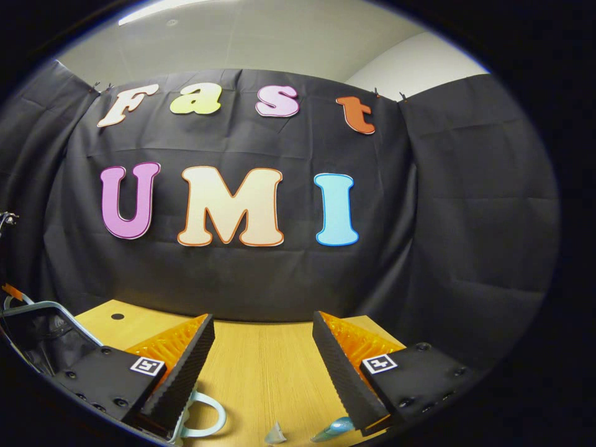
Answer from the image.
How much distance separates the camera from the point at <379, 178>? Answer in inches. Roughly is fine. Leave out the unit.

33

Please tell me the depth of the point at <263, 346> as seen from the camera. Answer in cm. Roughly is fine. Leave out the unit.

50

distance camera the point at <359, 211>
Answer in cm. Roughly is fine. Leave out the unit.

79

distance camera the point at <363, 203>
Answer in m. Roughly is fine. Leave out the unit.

0.79

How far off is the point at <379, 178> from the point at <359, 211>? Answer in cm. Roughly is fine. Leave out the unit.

21

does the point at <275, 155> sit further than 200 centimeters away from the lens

no

